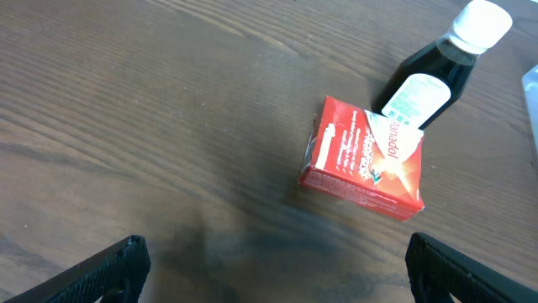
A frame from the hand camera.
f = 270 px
* **the red Panadol box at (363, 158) horizontal offset from tool tip:** right: 0.068 meters
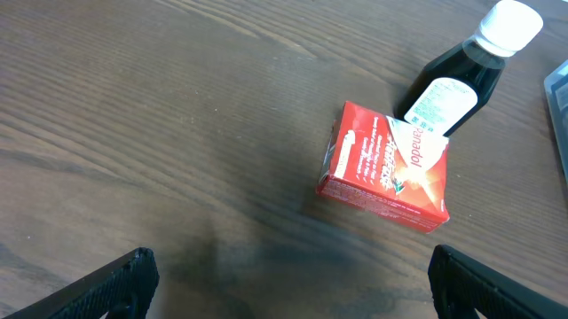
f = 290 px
* **the white cap horizontal offset from tool tip:** right: 0.138 meters
